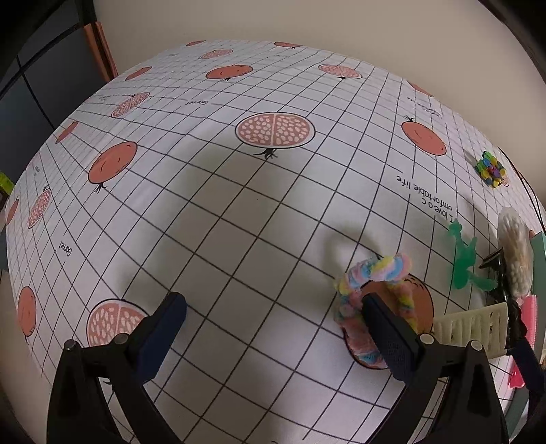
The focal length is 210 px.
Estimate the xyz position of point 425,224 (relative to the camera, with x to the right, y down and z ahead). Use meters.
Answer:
(0.123, -0.009, 0.135)

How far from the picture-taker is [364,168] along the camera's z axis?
0.156 meters

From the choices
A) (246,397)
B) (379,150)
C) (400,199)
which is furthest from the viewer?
(379,150)

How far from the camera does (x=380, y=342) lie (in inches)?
3.24

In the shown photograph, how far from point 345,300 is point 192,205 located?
0.118m

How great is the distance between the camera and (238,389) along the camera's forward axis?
3.67 inches

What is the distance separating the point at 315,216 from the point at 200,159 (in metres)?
0.105

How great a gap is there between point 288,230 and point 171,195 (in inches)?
3.65

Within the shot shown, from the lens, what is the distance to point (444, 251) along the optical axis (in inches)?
4.92

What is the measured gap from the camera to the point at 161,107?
0.208 m

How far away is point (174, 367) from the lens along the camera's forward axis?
9.7cm

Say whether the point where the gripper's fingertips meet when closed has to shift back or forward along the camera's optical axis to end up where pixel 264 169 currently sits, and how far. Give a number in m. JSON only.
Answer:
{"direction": "forward", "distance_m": 0.024}

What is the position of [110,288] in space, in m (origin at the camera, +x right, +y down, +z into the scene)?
(-0.117, 0.038, 0.116)

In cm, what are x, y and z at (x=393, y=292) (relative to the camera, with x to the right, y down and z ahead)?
(7.6, 3.6, 11.2)

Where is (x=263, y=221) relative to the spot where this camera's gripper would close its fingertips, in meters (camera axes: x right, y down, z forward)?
(-0.005, -0.044, 0.005)

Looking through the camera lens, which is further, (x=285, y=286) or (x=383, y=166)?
(x=383, y=166)

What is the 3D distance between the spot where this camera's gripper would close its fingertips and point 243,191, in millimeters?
70

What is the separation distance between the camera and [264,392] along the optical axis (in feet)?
0.304

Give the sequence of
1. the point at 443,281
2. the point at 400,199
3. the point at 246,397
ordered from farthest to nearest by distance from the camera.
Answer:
the point at 400,199
the point at 443,281
the point at 246,397

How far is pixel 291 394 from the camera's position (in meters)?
0.092

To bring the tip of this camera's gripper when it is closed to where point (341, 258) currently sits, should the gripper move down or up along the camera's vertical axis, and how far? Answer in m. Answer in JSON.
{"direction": "up", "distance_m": 0.020}

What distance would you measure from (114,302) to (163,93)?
289mm

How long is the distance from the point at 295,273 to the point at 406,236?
87mm

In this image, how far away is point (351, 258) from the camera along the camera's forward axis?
0.125 metres

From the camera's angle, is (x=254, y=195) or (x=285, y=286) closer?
(x=285, y=286)

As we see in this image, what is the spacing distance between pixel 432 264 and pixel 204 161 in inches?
7.76
